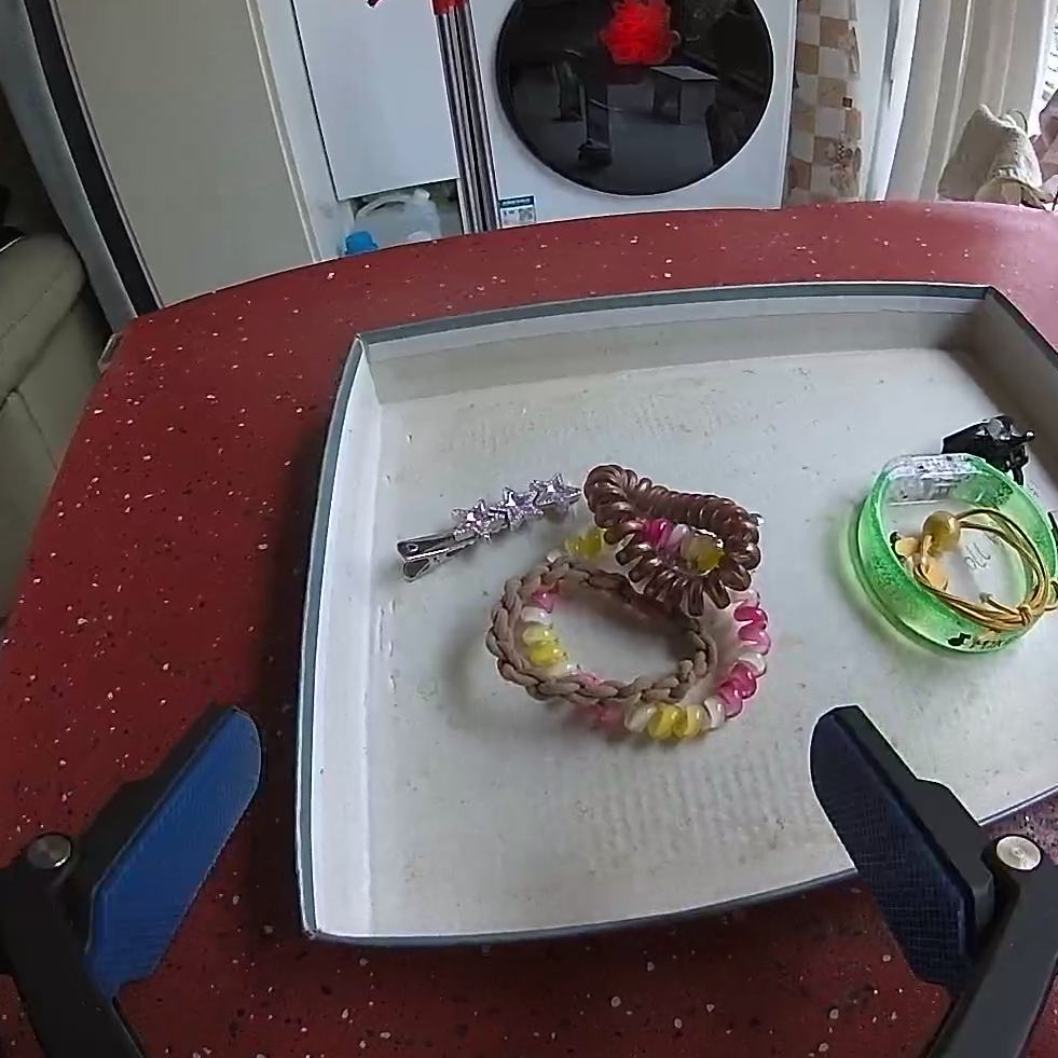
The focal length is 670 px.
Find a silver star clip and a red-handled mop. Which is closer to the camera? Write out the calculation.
Silver star clip: at (495, 521), depth ≈ 21.4 cm
Red-handled mop: at (457, 52), depth ≈ 74.0 cm
Compare the depths: 21.4 < 74.0
Closer: silver star clip
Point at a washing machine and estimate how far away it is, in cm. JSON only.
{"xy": [624, 30], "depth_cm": 88.5}
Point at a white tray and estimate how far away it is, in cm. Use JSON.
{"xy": [335, 537], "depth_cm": 19.6}
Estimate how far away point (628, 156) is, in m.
1.07
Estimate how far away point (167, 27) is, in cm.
55.2
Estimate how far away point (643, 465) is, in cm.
23.4
